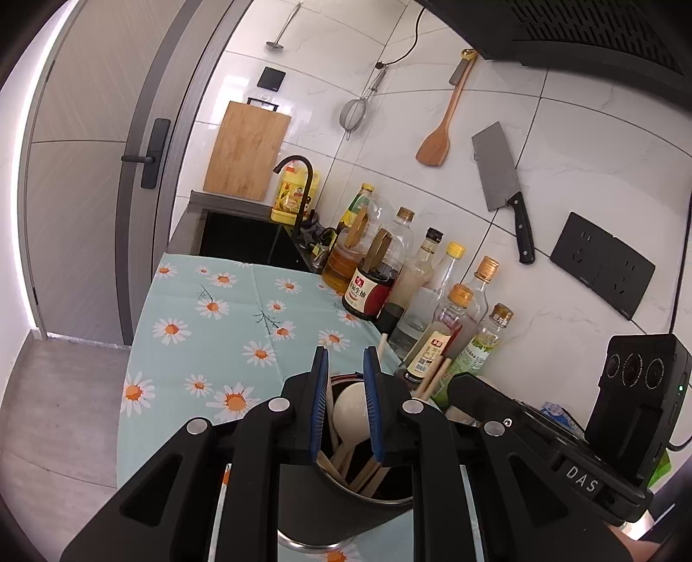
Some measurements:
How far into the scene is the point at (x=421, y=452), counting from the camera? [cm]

~6.0 centimeters

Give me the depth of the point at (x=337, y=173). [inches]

~38.9 inches

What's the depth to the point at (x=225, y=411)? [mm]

~275 millimeters

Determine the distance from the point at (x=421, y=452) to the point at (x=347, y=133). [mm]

~1123 millimeters

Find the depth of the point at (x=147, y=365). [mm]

~268 millimeters

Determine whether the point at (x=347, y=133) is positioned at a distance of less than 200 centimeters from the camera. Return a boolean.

true

